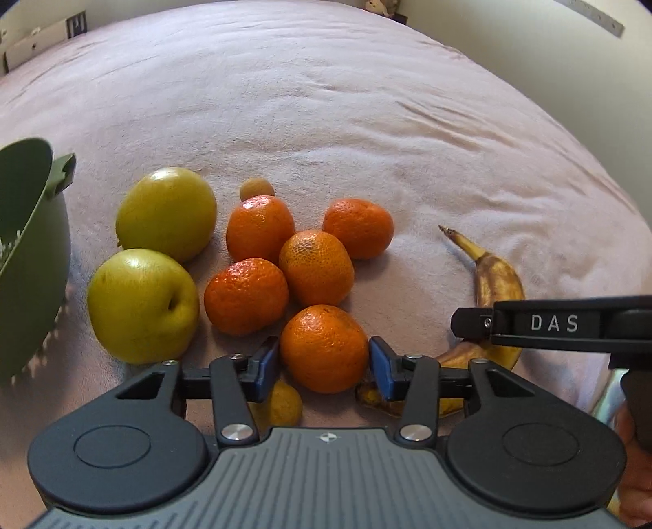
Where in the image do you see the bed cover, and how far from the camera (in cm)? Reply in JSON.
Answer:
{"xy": [326, 102], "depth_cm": 33.1}

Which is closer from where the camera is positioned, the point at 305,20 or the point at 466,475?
the point at 466,475

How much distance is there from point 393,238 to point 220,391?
0.580 ft

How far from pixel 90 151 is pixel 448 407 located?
1.298 feet

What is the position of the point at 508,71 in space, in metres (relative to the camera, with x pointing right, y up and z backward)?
(1.030, 1.142, -1.217)

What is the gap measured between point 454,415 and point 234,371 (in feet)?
0.42

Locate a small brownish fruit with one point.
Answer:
(257,189)

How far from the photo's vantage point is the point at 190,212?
0.16 m

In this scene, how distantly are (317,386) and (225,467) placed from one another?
0.09 m

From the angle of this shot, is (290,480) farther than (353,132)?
No

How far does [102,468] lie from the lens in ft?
0.13

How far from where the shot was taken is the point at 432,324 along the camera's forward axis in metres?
0.19

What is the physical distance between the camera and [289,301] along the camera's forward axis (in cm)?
18.2

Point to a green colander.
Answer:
(29, 261)

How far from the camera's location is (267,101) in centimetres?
31.7

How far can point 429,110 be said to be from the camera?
0.37m

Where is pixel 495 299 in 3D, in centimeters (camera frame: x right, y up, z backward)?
(11.2, -1.9, -18.1)

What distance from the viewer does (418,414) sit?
68mm

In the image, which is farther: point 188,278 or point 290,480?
point 188,278

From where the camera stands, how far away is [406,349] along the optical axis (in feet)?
0.58
